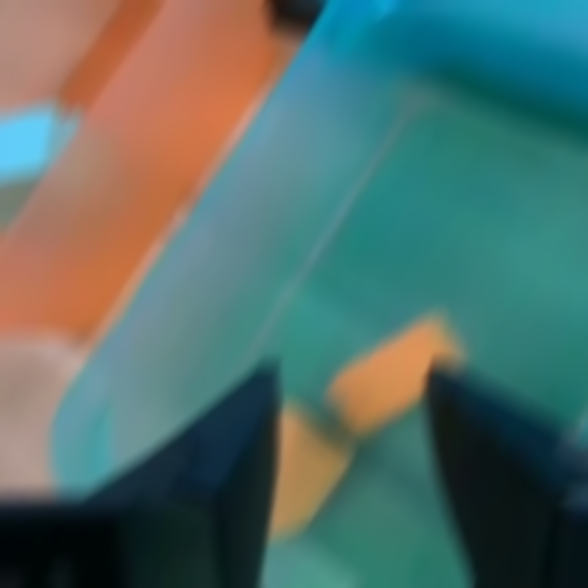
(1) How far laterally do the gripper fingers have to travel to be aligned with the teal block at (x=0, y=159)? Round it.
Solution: Left: 14 centimetres
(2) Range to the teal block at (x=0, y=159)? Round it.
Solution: 22 centimetres
